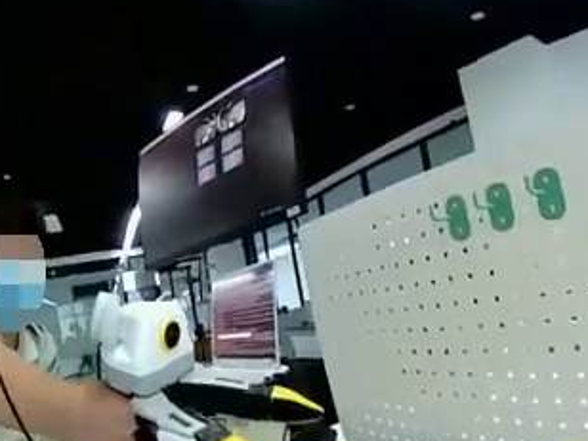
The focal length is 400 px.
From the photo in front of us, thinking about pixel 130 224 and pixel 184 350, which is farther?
pixel 130 224

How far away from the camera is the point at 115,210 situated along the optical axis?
505.5 centimetres

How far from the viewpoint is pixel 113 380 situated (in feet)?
0.962

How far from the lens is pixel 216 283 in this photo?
116.0 cm

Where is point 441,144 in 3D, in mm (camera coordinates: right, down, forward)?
(1477, -808, 3905)

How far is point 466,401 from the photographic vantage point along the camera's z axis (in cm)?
37.3

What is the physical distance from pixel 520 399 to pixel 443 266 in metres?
0.159

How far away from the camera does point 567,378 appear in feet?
0.882

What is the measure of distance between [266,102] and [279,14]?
1997mm

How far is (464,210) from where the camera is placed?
36.4 cm

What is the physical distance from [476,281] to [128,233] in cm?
587.6

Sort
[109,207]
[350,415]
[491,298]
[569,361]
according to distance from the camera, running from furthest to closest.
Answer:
[109,207]
[350,415]
[491,298]
[569,361]

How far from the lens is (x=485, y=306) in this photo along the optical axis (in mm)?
347

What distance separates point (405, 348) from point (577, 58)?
2.911 m

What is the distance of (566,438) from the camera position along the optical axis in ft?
0.877

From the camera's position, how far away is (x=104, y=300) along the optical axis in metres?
0.309

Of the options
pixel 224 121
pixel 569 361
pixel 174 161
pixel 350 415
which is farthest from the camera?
pixel 174 161

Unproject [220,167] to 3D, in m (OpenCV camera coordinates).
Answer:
(-0.177, -0.124, 0.936)

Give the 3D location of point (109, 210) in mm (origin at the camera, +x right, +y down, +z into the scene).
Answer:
(-2506, -181, 5003)

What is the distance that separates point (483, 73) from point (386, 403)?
9.974 ft

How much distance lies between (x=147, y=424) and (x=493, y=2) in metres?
2.988

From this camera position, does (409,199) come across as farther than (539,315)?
Yes

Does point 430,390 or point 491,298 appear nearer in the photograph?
point 491,298
